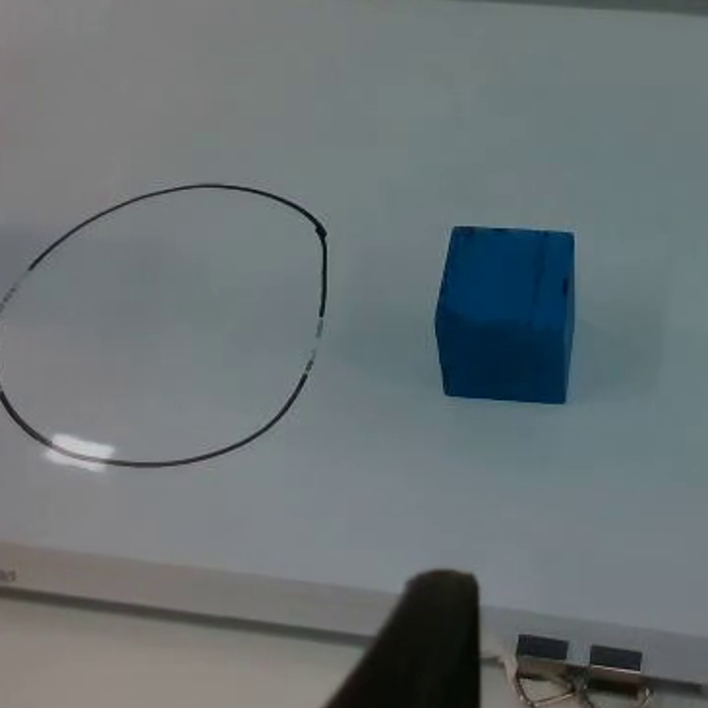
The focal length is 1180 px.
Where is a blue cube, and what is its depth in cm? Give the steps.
Position in the image: (509, 314)
Endpoints: (500, 399), (509, 229)
Size in the image = √((509 - 500)² + (399 - 229)²) = 170 px
Physical size ≈ 6.7 cm
Depth = focal length · physical size / size in the image = 1180 · 6.7 / 170 = 46.5 cm
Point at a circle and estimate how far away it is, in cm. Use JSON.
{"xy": [153, 325], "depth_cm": 50.0}
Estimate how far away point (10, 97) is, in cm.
60.5
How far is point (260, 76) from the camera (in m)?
0.610
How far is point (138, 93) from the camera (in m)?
0.604
